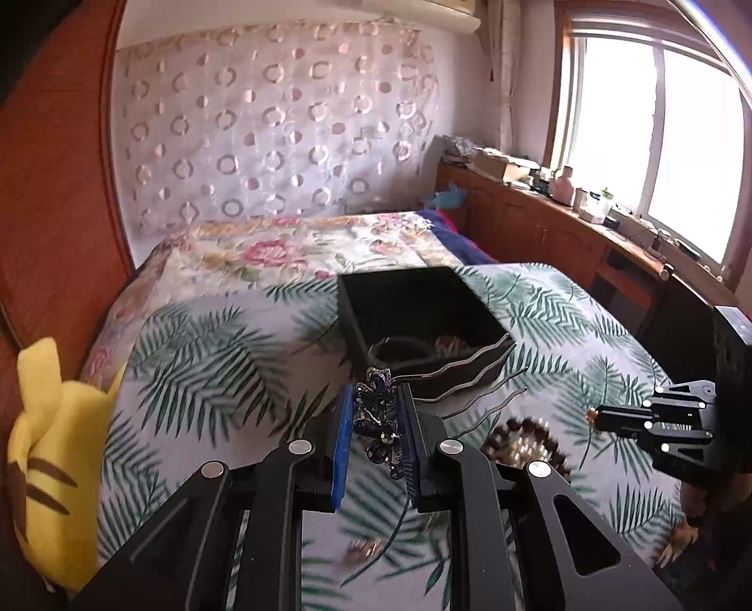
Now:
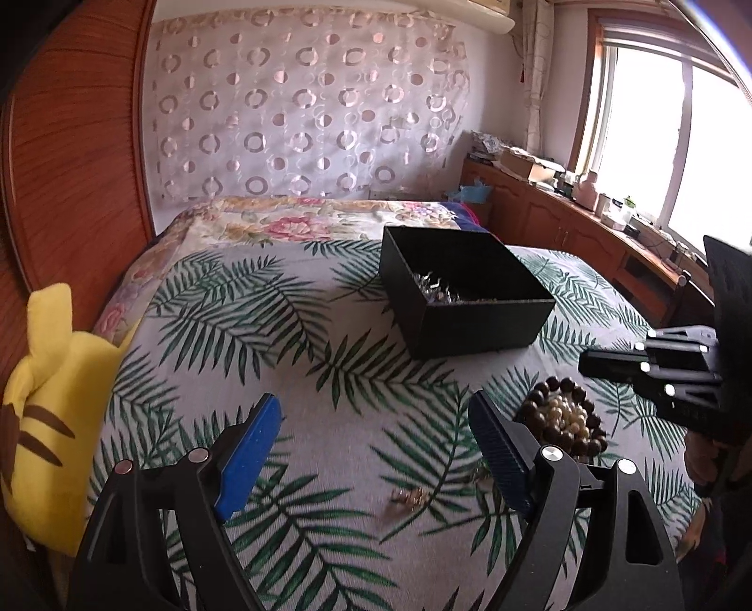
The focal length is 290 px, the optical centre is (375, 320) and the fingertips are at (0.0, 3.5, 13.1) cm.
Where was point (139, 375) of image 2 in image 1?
[125, 440]
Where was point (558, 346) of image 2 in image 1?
[524, 378]
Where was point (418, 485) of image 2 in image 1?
[373, 535]
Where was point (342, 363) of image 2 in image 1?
[302, 421]
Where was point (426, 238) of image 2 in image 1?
[380, 284]
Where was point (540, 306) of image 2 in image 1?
[497, 351]
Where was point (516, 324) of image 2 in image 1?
[473, 370]
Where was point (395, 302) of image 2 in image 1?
[351, 355]
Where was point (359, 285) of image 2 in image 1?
[318, 335]
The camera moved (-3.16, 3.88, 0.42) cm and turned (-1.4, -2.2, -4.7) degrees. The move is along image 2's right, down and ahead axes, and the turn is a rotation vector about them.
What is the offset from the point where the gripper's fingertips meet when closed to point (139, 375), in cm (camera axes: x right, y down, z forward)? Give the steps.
Match in image 1: (125, 440)
Lens distortion: too large to triangulate
Depth ≈ 17.1 cm
Right of the camera ≈ -18.9 cm
Down from the camera ≈ 4.4 cm
Offset = (right, down, depth) - fingertips = (-18.9, 4.4, 17.1) - (0.0, 3.5, 13.1) = (-18.9, 0.9, 4.0) cm
Between the fingers? no
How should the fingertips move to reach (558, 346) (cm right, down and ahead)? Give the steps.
Match in image 1: (524, 378)
Lens distortion: too large to triangulate
Depth ≈ 25.6 cm
Right of the camera ≈ 18.8 cm
Down from the camera ≈ 2.7 cm
Offset = (right, down, depth) - fingertips = (18.8, 2.7, 25.6) - (0.0, 3.5, 13.1) = (18.8, -0.8, 12.5) cm
Between the fingers? no
